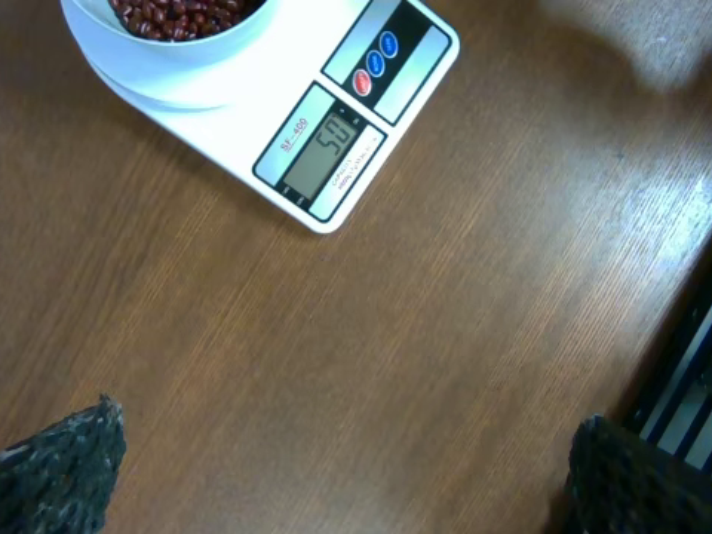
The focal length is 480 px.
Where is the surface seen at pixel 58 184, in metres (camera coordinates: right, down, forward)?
(-0.187, -0.052, 0.301)

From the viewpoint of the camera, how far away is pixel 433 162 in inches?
12.32

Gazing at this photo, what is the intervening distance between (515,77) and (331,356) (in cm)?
21.8

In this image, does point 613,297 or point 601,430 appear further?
point 613,297

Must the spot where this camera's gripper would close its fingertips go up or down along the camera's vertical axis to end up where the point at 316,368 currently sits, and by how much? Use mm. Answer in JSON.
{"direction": "down", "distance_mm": 31}

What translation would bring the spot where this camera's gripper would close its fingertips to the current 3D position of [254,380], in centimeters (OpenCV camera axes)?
(-6.3, 3.8, 21.0)

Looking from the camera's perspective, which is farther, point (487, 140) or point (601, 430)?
point (487, 140)

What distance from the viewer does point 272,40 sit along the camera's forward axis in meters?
0.271

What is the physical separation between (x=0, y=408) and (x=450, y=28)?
1.204 feet

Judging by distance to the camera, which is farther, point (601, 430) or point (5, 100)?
point (5, 100)

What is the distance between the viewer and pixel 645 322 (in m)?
0.319

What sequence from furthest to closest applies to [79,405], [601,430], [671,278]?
1. [671,278]
2. [79,405]
3. [601,430]

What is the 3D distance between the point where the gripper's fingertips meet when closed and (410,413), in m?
0.225

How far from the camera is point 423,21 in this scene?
296mm

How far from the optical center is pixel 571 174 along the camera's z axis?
31.7 cm

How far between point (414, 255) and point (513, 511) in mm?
179

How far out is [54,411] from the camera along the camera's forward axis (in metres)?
0.298

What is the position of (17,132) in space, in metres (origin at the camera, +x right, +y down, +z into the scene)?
(-0.214, -0.085, 0.301)

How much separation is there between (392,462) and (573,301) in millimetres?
158

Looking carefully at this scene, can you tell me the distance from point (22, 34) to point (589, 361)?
0.421 meters

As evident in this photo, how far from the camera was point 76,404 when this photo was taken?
299 mm

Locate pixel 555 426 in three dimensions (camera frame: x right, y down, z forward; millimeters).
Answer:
(131, 105, 314)

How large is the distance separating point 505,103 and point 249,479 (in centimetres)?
29.4

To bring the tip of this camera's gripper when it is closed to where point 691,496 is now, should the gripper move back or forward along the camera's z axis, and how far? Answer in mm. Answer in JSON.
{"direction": "back", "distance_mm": 29}

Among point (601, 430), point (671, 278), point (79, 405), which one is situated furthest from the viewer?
point (671, 278)

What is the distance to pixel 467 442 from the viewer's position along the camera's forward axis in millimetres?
311

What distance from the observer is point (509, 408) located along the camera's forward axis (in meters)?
0.313
